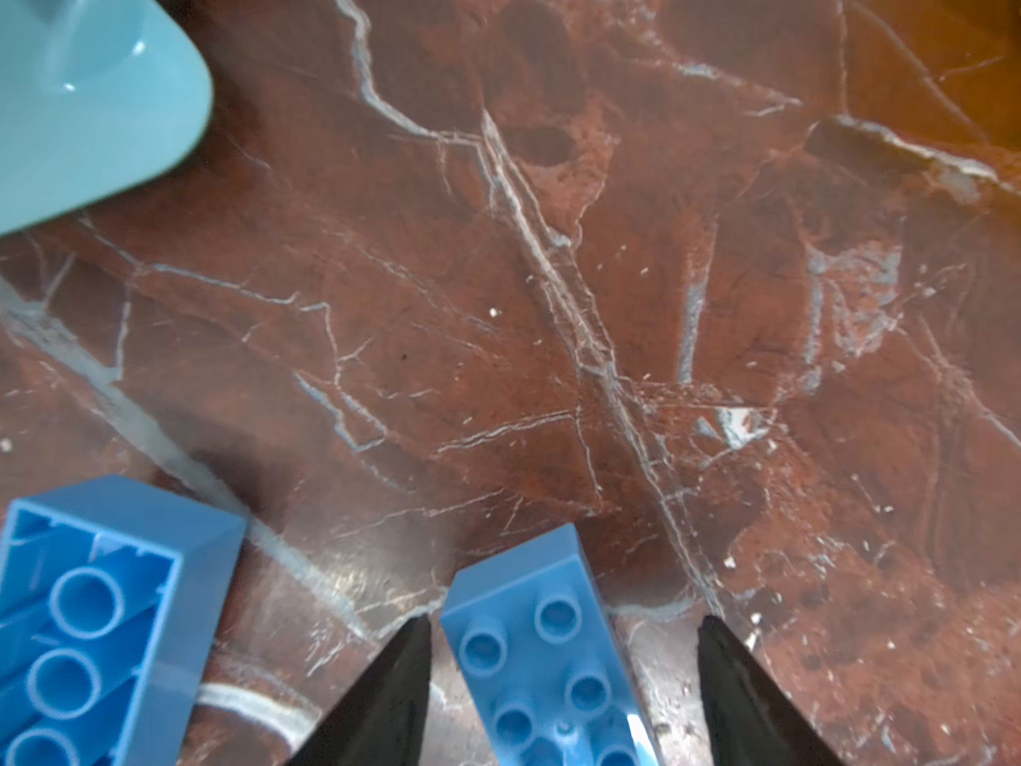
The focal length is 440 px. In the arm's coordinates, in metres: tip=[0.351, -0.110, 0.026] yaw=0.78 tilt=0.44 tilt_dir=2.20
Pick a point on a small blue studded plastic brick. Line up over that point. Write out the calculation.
Small blue studded plastic brick: at (549, 682)
Going straight down, the gripper lands at: (562, 641)
Offset right in the picture ≈ -0.003 m
Offset up in the picture ≈ -0.006 m
Picture right, in the arm's axes = (cos(yaw), sin(yaw)) = (cos(0.78), sin(0.78)) = (0.711, 0.703)
Picture up, in the arm's axes = (-sin(yaw), cos(yaw)) = (-0.703, 0.711)
Move = offset right × picture right + offset up × picture up = -0.003 × (0.711, 0.703) + (-0.006) × (-0.703, 0.711) = (0.002, -0.006) m
Target = tip + move = (0.351, -0.110) + (0.002, -0.006) = (0.353, -0.116) m
Length of the move = √(0.002² + (-0.006)²) = 0.006 m
Lined up before moving (within 0.02 m)? 0.006 < 0.02, so yes
